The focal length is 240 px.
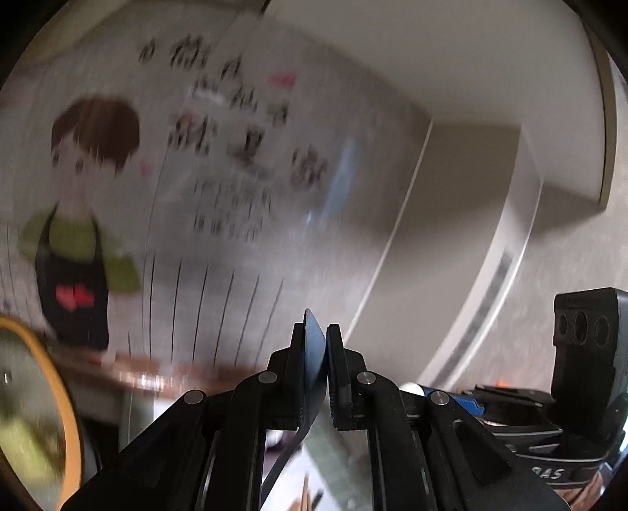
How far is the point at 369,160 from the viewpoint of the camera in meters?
0.364

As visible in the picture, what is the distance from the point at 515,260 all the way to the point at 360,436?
464mm

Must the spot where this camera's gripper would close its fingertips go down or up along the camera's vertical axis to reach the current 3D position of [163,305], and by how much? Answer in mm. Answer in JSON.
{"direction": "down", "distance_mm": 26}

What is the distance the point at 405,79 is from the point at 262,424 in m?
0.444

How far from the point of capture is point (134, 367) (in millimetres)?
322

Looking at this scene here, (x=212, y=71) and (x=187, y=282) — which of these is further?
(x=187, y=282)

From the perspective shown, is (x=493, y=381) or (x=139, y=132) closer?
(x=139, y=132)

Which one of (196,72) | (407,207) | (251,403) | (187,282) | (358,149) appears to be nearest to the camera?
(251,403)

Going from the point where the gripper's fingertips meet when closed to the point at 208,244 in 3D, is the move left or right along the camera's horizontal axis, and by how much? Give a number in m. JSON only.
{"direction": "left", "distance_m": 0.147}

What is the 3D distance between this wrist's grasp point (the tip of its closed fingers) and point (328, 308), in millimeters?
327

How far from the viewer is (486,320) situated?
0.374 m

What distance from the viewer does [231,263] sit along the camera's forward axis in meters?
0.338

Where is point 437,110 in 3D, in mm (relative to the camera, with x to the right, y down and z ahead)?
(226, -284, 334)

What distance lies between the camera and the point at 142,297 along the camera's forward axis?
293mm

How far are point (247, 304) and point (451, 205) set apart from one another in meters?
0.370

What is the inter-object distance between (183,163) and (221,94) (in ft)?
0.338

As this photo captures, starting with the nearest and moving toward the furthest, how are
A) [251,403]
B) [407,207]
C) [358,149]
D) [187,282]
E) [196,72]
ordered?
1. [251,403]
2. [196,72]
3. [187,282]
4. [358,149]
5. [407,207]

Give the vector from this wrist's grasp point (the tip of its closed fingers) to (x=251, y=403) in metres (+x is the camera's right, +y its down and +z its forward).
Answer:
(-0.020, 0.010, -0.064)

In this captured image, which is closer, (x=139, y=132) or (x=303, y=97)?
(x=139, y=132)

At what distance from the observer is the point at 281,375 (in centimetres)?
8.5

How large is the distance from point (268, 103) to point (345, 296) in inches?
14.07

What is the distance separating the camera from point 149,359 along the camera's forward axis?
332 millimetres

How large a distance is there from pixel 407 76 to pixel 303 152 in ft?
0.713

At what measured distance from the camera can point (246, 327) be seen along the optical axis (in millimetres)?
393

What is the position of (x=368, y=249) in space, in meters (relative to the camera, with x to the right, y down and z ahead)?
(0.099, -0.028, 0.437)

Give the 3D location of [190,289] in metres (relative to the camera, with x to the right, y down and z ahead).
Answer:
(-0.185, 0.036, 0.325)

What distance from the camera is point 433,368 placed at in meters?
0.341
